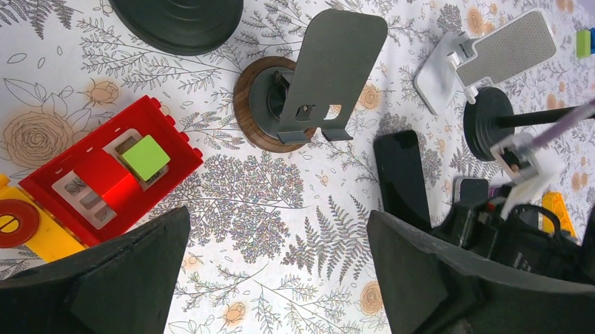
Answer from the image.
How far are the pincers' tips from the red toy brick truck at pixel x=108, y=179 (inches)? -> roughly 5.6 inches
